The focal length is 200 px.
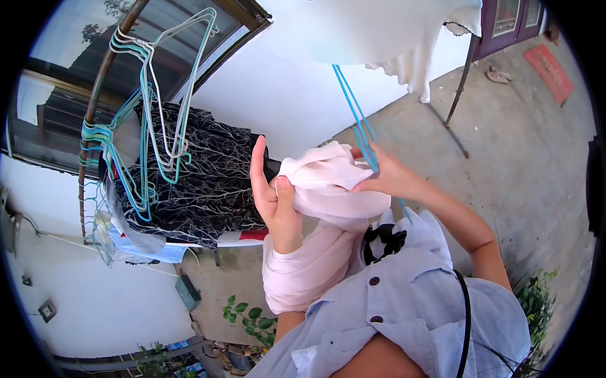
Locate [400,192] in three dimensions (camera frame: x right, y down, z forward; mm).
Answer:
(147, 5, 272)

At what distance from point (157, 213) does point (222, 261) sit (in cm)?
179.8

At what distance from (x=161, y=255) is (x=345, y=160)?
2.679 feet

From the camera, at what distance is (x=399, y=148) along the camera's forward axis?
4.267 feet

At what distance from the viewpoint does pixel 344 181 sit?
0.242m

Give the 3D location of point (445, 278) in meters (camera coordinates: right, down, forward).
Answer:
(0.168, 0.106, 0.170)

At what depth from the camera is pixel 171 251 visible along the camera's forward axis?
63.9 cm

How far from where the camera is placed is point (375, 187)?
282 millimetres

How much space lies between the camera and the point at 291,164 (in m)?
0.210

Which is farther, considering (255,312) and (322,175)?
(255,312)

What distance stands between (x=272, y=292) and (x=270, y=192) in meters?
0.208

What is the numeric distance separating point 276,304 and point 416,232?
1.110ft

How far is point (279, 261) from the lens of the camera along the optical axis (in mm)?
286

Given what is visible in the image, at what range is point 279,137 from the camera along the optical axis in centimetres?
107.4

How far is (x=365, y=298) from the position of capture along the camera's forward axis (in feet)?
0.727

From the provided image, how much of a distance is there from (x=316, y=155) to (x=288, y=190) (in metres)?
0.050

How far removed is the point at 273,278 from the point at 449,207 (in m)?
0.318

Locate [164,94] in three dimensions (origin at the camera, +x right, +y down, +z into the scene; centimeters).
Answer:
(-81.1, -55.0, 84.4)

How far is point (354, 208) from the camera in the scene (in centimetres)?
35.3
